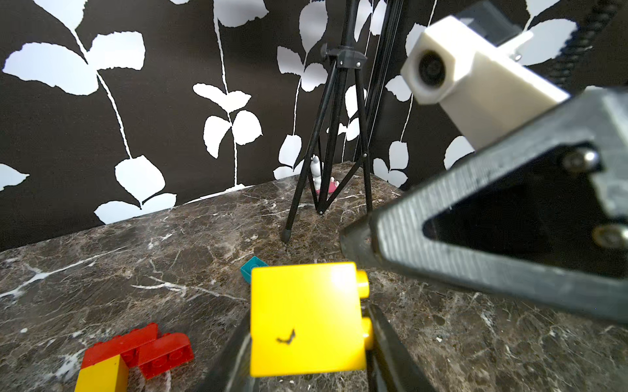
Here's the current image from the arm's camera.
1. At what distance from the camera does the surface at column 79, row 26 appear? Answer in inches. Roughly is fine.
13 in
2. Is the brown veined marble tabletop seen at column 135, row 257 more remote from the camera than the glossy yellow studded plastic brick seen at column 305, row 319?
Yes
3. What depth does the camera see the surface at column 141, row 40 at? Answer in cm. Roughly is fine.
36 cm
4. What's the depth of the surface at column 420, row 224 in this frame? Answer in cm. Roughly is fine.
7 cm
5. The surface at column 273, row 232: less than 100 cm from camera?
Yes
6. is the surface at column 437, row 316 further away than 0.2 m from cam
Yes
